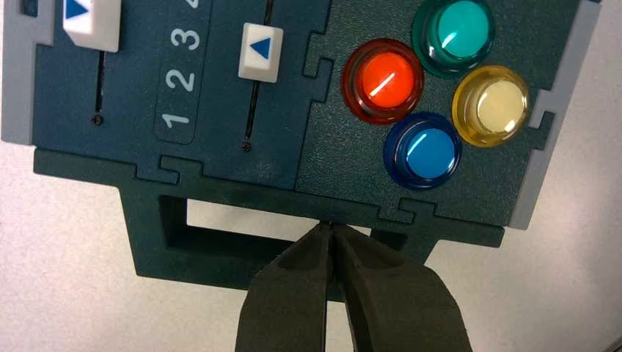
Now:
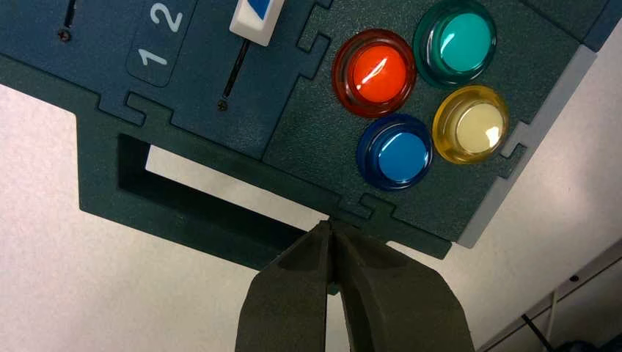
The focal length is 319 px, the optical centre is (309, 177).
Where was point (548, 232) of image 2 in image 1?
[554, 325]
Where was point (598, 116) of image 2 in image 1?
[593, 219]
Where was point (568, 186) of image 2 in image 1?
[571, 282]
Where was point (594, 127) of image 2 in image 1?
[590, 228]
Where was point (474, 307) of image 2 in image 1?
out of view
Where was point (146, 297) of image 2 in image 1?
out of view
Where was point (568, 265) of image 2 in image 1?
out of view
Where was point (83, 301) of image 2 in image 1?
out of view
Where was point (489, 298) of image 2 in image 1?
out of view
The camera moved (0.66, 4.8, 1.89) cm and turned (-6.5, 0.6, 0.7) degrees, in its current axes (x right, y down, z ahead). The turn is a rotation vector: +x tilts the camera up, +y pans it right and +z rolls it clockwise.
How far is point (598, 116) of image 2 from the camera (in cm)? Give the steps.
Match in image 1: (593, 219)
Lens distortion: small
With the camera's turn undone = (593, 219) rotated by (6.5, -0.6, -0.7) degrees = (585, 179)
Disparity in y = 179 - 116 = 63 px
Pixels from centre = 179 - 177 = 2 px
Depth = (focal length * move down - pixels from centre * move ahead) / disparity = (319 * 4.8 - 2 * 1.89) / 63 = (1531.2 - 3.78) / 63 = 1527.42 / 63 = 24.2 cm
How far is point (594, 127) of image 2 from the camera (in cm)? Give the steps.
Match in image 1: (590, 228)
Lens distortion: small
With the camera's turn undone = (590, 228) rotated by (6.5, -0.6, -0.7) degrees = (581, 188)
Disparity in y = 188 - 127 = 61 px
Pixels from centre = 188 - 177 = 11 px
Depth = (focal length * move down - pixels from centre * move ahead) / disparity = (319 * 4.8 - 11 * 1.89) / 61 = (1531.2 - 20.79) / 61 = 1510.41 / 61 = 24.8 cm
